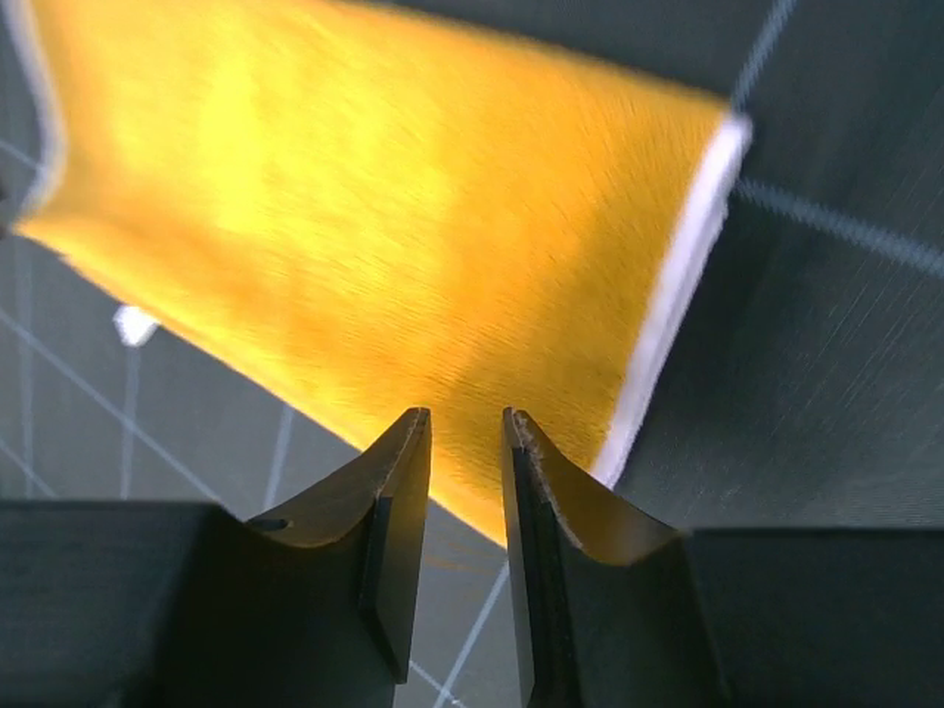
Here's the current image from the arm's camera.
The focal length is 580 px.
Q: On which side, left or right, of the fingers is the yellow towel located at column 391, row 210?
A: left
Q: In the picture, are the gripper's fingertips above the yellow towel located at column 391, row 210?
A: No.
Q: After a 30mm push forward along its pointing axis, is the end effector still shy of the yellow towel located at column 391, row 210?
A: Yes.
